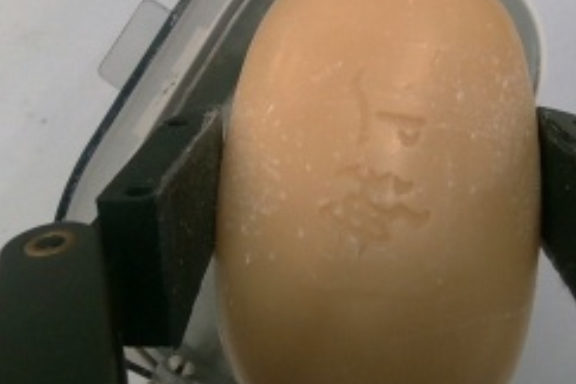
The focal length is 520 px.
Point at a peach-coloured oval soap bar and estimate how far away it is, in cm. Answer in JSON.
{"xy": [378, 235], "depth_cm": 7.9}
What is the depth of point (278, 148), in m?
0.086
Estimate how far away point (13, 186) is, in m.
0.173
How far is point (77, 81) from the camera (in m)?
0.179
